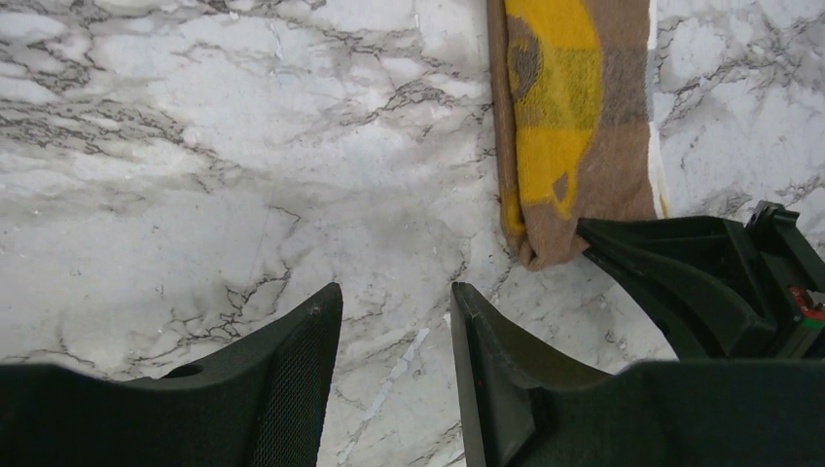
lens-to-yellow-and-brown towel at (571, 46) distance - 245 mm
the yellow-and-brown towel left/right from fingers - Right: 99 mm
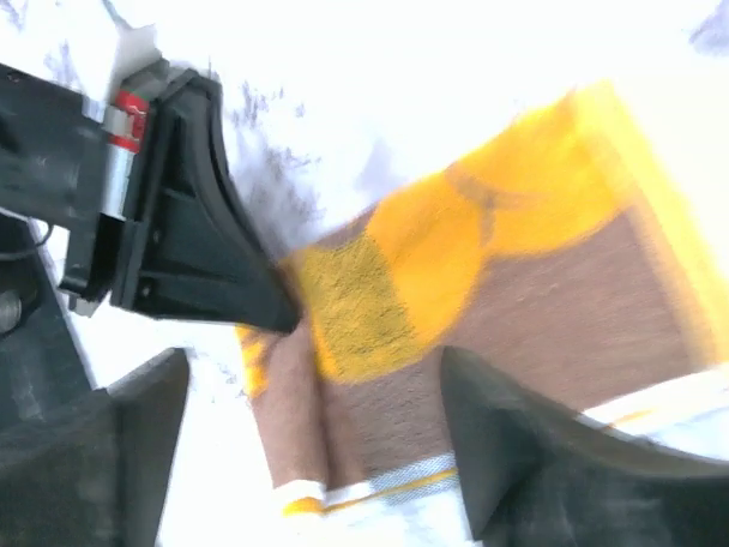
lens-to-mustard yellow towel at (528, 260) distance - 218 mm
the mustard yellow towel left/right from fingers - Right: 87 mm
